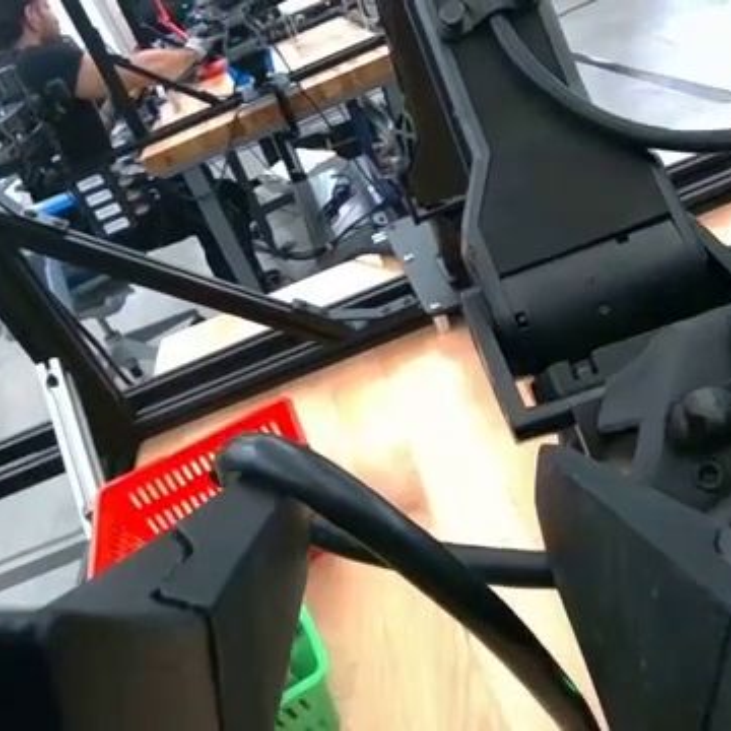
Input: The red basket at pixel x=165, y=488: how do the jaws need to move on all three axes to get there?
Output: Left by 15.8 cm, down by 19.8 cm, forward by 31.8 cm.
